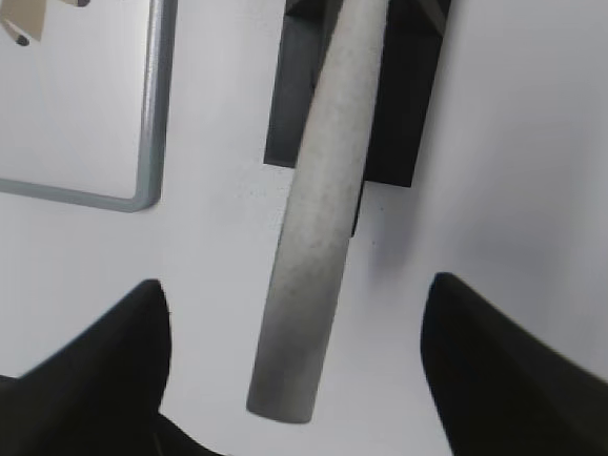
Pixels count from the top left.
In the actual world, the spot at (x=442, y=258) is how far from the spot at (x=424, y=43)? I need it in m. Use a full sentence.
The vector from the spot at (x=442, y=258) to the spot at (x=424, y=43) has a length of 0.110 m.
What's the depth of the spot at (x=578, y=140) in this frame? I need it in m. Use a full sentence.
Along the camera's viewing axis, the spot at (x=578, y=140) is 0.253 m out.
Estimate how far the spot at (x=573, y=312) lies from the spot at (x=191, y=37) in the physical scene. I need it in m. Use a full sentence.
The straight-line distance between the spot at (x=191, y=37) and the spot at (x=573, y=312) is 0.245 m.
